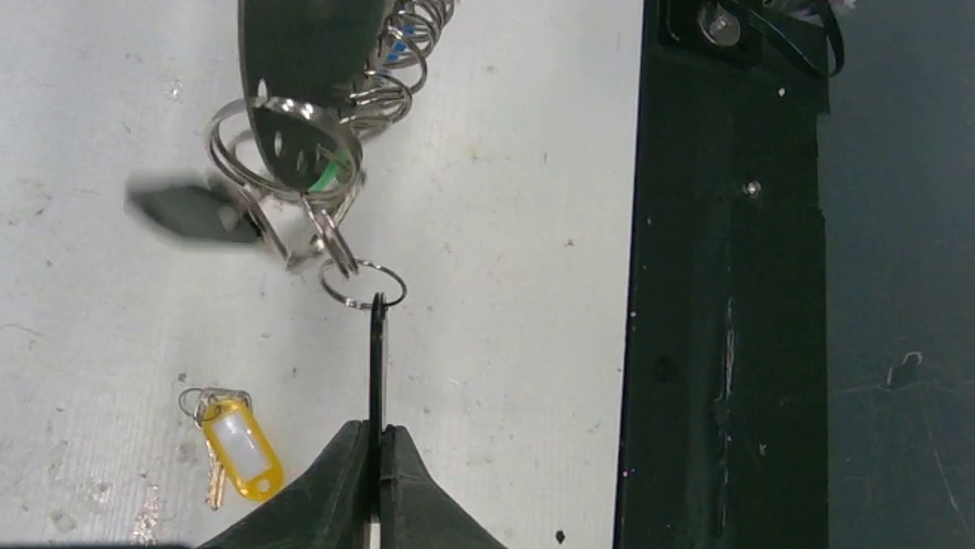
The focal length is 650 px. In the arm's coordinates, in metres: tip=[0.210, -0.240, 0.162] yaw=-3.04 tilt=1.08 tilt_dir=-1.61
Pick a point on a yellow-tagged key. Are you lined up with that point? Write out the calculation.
Yellow-tagged key: pixel (240, 445)
Spot straight below the gripper: (306, 457)
Gap right in the image: about -0.031 m
Gap up in the image: about 0.004 m
Image right, in the arm's axes = (cos(yaw), sin(yaw)) = (cos(-3.04), sin(-3.04)) = (-0.995, -0.101)
Image up, in the arm's axes = (-sin(yaw), cos(yaw)) = (0.101, -0.995)
Move = gap right * image right + gap up * image up = -0.031 * (-0.995, -0.101) + 0.004 * (0.101, -0.995) = (0.031, -0.001) m
Target = tip + move = (0.210, -0.240) + (0.031, -0.001) = (0.241, -0.241) m
Distance to move = sqrt(0.031^2 + (-0.001)^2) = 0.031 m
Lined up (within 0.02 m)? 0.031 >= 0.02, so no
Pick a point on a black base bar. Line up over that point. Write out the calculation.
Black base bar: pixel (711, 296)
Spot straight below the gripper: (306, 457)
Gap right in the image: about 0.227 m
Gap up in the image: about 0.095 m
Image right, in the arm's axes = (cos(yaw), sin(yaw)) = (cos(-3.04), sin(-3.04)) = (-0.995, -0.101)
Image up, in the arm's axes = (-sin(yaw), cos(yaw)) = (0.101, -0.995)
Move = gap right * image right + gap up * image up = 0.227 * (-0.995, -0.101) + 0.095 * (0.101, -0.995) = (-0.216, -0.117) m
Target = tip + move = (0.210, -0.240) + (-0.216, -0.117) = (-0.006, -0.357) m
Distance to move = sqrt((-0.216)^2 + (-0.117)^2) = 0.246 m
Lined up before the move (within 0.02 m)? 0.246 >= 0.02, so no
